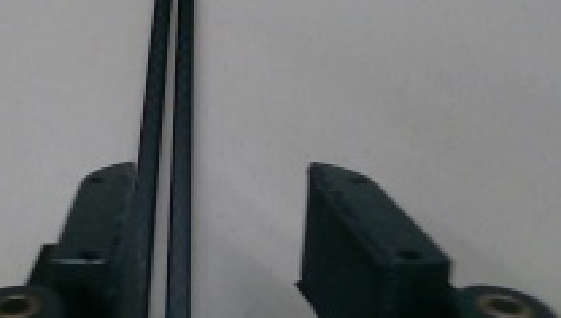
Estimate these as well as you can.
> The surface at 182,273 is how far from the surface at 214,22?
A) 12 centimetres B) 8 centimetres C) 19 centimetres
B
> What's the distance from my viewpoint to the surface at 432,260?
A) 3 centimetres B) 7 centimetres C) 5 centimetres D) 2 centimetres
B
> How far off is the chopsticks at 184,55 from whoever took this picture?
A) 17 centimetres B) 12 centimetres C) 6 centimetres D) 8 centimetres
A
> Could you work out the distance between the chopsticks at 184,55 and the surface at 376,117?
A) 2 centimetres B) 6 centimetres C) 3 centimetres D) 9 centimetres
B
